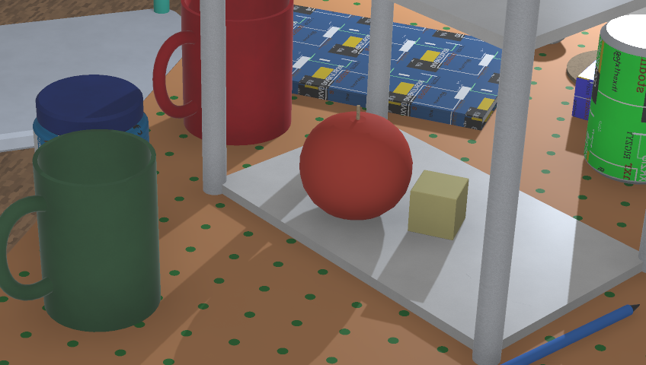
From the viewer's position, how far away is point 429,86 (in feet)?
3.853

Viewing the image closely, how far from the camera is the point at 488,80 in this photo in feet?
3.898

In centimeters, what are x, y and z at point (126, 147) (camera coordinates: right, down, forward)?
(-12.3, -2.2, 88.9)

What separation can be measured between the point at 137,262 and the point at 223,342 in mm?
72

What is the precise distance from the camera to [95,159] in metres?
0.897

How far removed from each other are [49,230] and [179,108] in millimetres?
254

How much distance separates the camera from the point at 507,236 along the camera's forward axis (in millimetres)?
812

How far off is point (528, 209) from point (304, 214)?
16.0 centimetres

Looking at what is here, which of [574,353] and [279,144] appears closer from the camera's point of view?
[574,353]

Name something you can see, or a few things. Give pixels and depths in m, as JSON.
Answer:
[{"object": "book", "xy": [418, 70], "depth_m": 1.202}, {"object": "mug", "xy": [92, 230], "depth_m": 0.841}]

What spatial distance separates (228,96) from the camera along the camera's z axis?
1.077 metres

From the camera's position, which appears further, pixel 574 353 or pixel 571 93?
pixel 571 93

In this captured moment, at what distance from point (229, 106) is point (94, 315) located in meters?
0.262

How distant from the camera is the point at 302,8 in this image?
1.314 metres

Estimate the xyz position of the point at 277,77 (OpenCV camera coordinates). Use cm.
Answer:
(-3.5, -8.1, 108.5)

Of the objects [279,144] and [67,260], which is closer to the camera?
[67,260]

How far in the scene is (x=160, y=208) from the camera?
1010 millimetres

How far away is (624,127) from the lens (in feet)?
3.406
